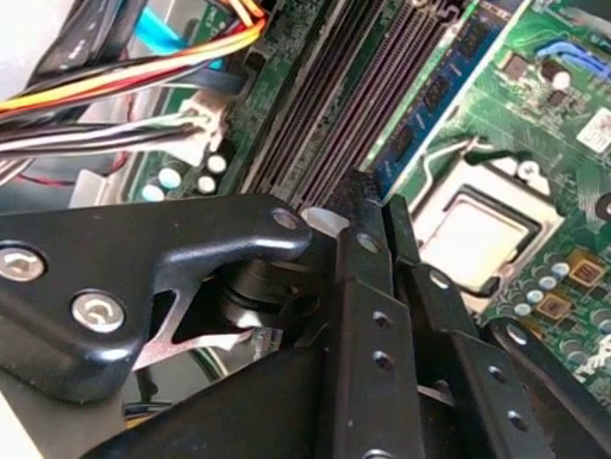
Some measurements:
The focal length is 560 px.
**In this picture, how far from the camera is the point at <341, 393>? Round it. Tell me briefly.**
Maybe 7cm.

**Estimate, in the real 3D scene, the distance from the point at <371, 304> to the point at <277, 421>. Round it. Tell me briefly.**
Estimated: 3cm.

**Depth-wise, which is further back, the point at <2, 407> or the point at <78, 114>? Answer in a sentence.**
I think the point at <78, 114>.

**I want to know how far the point at <371, 304> is from the camera. Round it. Tell me briefly.**
Maybe 10cm.

**what's the real distance the point at <252, 95> to the point at <182, 34>
Round it. Answer in a sentence.**
That's roughly 3cm.

